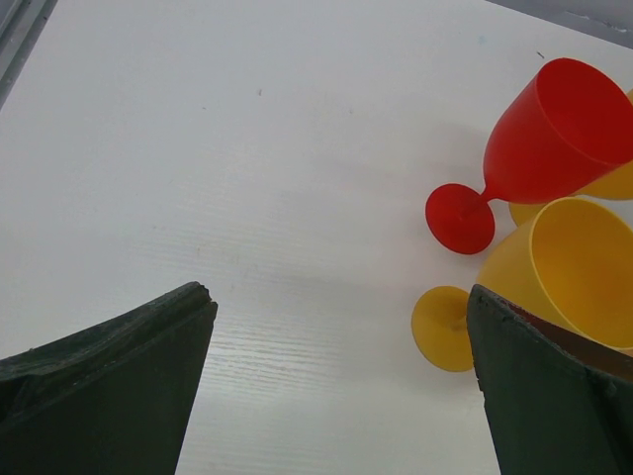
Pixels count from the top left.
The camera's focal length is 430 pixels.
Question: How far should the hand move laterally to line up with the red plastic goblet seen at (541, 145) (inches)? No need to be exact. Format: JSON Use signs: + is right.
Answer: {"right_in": 5}

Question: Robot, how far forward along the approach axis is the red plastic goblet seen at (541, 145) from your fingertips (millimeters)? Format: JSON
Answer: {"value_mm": 134}

